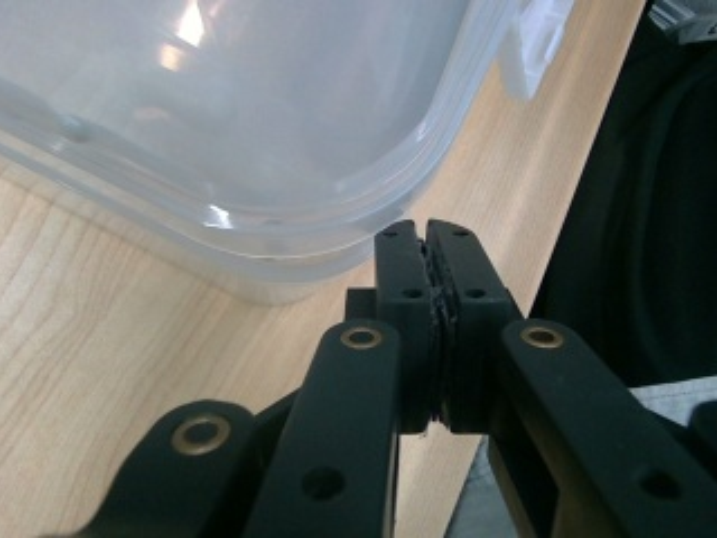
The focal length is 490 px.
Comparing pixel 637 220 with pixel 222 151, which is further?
pixel 637 220

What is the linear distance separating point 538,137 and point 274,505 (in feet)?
0.85

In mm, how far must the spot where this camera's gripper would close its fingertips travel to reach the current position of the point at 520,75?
127

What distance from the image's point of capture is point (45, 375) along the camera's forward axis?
199 mm

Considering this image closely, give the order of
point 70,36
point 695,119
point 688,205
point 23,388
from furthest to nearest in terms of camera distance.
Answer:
point 695,119 → point 688,205 → point 70,36 → point 23,388

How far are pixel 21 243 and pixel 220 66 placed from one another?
116mm

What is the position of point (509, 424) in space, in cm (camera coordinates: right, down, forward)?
(2.5, 2.6, 7.8)

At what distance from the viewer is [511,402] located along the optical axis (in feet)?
0.23

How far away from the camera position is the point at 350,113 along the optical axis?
0.24 meters

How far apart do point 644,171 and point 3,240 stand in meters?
0.33

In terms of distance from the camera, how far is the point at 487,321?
3.31 inches

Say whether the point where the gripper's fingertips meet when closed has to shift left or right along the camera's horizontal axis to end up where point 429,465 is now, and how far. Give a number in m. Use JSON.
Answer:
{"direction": "right", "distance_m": 0.022}

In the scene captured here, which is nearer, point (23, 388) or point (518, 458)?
point (518, 458)

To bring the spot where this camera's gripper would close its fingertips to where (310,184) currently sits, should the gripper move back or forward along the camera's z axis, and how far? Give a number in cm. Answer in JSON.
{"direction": "forward", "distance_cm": 12.6}

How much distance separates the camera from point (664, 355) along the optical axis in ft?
0.80

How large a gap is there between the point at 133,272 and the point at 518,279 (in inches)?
7.13

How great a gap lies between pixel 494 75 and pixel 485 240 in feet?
0.31

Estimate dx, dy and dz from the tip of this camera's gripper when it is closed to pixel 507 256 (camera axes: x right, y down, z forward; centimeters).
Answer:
(6.6, -0.2, 14.0)

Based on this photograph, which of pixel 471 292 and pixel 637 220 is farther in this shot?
pixel 637 220

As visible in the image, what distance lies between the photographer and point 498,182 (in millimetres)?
254

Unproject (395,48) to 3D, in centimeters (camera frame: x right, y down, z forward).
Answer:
(2.0, -11.6, 25.4)

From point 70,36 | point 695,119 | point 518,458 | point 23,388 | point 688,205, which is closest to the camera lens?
point 518,458

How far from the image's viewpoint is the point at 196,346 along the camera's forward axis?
0.692 feet

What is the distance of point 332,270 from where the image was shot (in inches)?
8.98

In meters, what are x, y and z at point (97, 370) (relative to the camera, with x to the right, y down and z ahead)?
(-0.105, 0.041, 0.202)

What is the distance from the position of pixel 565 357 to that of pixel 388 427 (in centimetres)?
2.9

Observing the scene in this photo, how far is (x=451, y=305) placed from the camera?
0.293 ft
